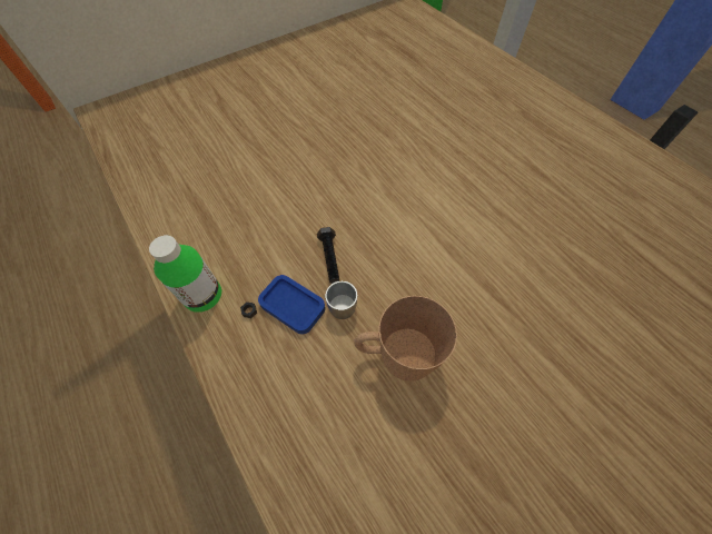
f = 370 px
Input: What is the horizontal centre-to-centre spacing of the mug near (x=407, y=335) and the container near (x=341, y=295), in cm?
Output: 11 centimeters.
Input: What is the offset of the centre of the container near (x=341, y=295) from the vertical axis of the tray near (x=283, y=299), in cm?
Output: 7 centimeters.
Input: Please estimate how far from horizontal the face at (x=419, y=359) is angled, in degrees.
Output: 0 degrees.
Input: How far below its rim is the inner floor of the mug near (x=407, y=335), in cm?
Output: 8 centimeters.
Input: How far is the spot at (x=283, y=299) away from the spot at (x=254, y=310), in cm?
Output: 4 centimeters.
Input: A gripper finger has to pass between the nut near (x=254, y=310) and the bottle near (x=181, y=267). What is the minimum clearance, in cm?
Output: 4 centimeters.
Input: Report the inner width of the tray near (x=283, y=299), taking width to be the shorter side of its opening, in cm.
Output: 4 centimeters.
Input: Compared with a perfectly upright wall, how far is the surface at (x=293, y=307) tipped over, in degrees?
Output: 90 degrees.
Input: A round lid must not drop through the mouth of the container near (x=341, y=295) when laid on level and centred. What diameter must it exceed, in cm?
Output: 4 centimeters.
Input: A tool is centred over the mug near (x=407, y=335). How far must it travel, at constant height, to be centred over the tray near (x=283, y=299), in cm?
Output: 17 centimeters.
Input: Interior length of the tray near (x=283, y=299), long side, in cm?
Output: 7 centimeters.
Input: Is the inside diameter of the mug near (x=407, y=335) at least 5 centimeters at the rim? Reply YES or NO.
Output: YES.
